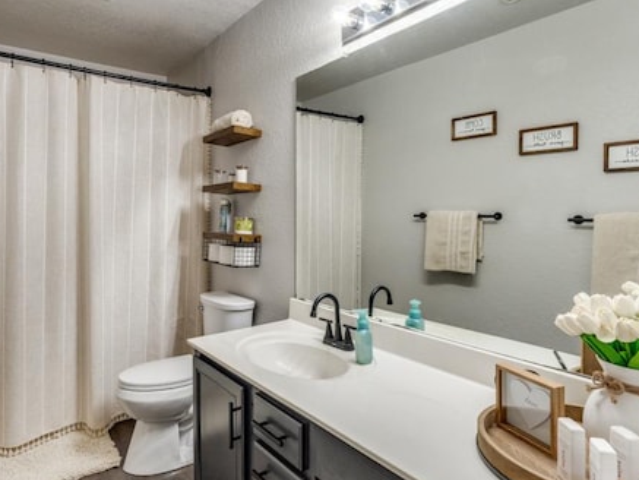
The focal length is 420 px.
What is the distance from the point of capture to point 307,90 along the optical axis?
6.31 feet

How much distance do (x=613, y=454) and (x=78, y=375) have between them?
2.44 meters

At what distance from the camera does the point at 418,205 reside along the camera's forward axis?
1533mm

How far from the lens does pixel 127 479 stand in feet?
6.43

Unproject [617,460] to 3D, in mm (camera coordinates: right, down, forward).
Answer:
(483, 363, 769)

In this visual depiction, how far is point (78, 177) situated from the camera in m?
2.25

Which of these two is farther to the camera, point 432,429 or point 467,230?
point 467,230

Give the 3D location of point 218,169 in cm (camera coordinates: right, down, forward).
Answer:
(-65, -45, 263)

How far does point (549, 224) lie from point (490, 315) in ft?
1.03

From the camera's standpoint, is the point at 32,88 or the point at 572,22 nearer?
the point at 572,22

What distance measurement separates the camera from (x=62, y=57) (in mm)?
2782

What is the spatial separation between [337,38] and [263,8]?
0.65m

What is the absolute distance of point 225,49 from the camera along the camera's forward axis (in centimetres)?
252

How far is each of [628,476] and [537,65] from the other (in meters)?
0.97

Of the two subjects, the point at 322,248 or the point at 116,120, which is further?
the point at 116,120

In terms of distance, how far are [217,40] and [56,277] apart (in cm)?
173

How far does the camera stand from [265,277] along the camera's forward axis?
222cm

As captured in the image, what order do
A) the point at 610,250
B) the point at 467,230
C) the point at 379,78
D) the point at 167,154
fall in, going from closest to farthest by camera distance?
the point at 610,250
the point at 467,230
the point at 379,78
the point at 167,154

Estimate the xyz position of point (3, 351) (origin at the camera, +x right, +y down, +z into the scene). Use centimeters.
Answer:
(-165, 59, 200)

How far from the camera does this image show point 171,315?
255 cm

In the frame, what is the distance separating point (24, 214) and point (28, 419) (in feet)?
3.60

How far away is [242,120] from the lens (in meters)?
2.18

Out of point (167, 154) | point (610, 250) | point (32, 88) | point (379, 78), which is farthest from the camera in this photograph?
point (167, 154)
